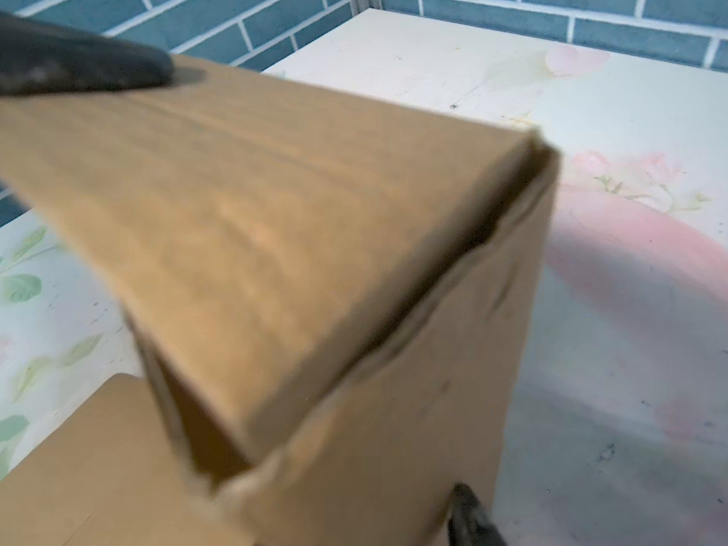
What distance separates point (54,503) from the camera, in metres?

Around 0.210 m

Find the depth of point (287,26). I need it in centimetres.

Around 56.2 cm

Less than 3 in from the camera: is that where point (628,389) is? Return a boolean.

False

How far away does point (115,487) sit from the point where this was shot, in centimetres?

Around 20.7 cm

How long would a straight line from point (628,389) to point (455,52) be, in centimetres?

Around 35.3 cm

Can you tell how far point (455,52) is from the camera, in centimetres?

Around 41.5 cm

